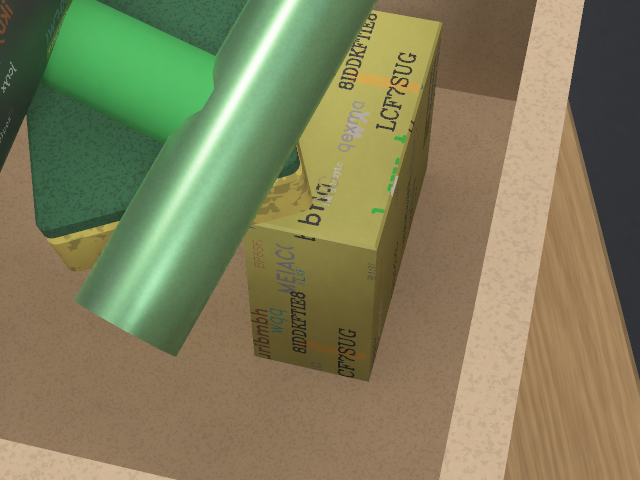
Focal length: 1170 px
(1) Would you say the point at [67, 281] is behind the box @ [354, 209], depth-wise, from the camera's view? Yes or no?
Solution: Yes
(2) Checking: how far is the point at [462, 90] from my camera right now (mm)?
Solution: Approximately 432 millimeters
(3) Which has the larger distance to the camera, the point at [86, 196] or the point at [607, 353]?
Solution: The point at [607, 353]
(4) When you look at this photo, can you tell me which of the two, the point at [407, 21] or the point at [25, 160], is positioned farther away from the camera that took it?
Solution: The point at [25, 160]
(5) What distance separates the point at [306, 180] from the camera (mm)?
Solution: Approximately 300 millimeters
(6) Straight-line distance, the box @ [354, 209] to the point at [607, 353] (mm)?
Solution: Approximately 109 millimeters
